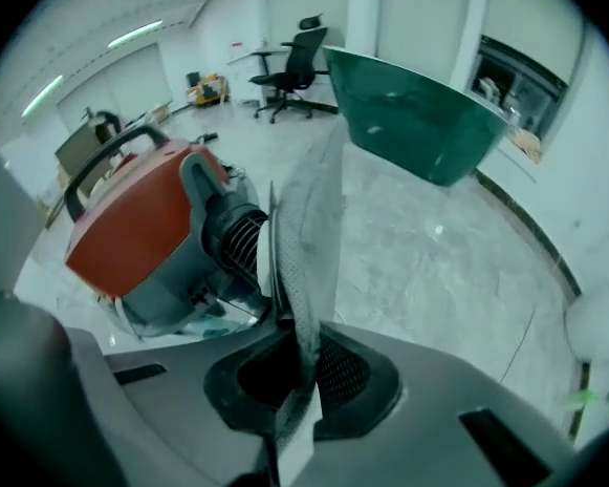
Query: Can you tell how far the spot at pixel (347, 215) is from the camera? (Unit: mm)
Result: About 639mm.
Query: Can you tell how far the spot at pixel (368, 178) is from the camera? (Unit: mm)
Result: About 783mm.
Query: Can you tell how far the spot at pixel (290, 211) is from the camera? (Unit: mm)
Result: About 102mm.
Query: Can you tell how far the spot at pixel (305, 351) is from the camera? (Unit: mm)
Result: About 79mm.
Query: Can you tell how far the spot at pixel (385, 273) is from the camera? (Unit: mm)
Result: About 495mm.
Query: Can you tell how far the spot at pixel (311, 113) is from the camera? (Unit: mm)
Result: About 1385mm.
